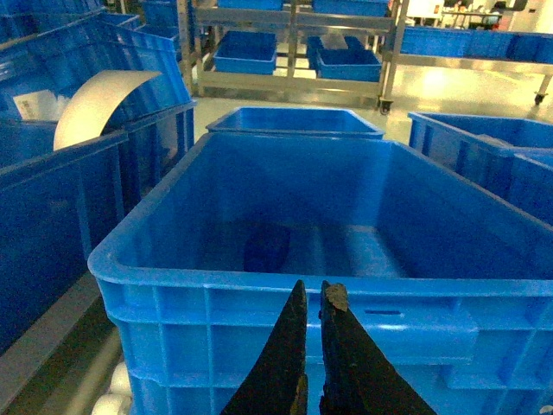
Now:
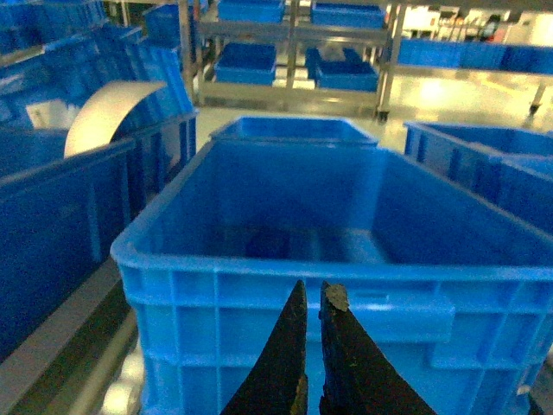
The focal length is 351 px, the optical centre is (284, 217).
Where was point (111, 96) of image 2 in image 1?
[103, 86]
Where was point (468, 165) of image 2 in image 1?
[477, 159]
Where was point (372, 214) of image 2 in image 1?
[377, 210]
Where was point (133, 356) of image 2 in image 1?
[123, 366]
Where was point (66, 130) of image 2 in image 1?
[55, 121]
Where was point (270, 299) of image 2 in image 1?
[268, 315]
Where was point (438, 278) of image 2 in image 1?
[458, 295]
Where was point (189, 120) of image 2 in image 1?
[187, 111]
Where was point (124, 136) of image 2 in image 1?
[117, 128]
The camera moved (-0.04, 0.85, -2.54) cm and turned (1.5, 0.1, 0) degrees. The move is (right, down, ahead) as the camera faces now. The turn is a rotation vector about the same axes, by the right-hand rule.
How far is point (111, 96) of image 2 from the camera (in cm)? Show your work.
In image 1: (103, 86)
Lens distortion: small
With the camera's turn undone = (103, 86) rotated by (-1.5, -0.1, 0) degrees = (104, 96)
Disparity in x = 104 - 111 = -7 px, too small to triangulate
Depth ≈ 55.2 cm
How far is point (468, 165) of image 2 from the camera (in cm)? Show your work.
In image 1: (477, 159)
Lens distortion: small
With the camera's turn undone = (477, 159) rotated by (-1.5, -0.1, 0) degrees = (475, 168)
Disparity in x = 475 - 468 = 7 px, too small to triangulate
Depth ≈ 65.6 cm
